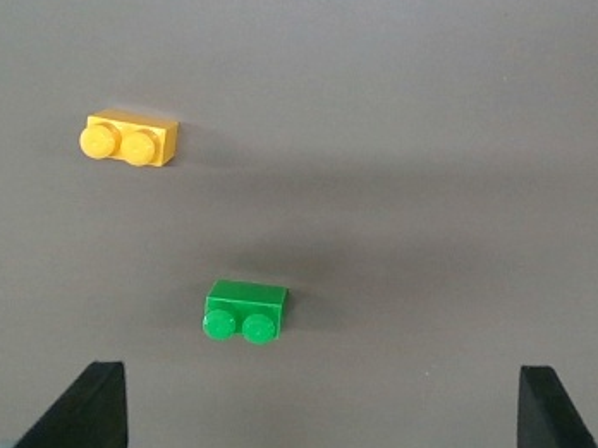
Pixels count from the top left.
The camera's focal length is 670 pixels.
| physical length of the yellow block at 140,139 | 2.8 inches |
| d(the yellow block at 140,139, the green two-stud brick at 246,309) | 6.4 inches |
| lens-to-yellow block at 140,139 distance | 20.2 inches |
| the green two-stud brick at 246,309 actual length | 2.5 inches |
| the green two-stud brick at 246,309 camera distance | 21.4 inches |
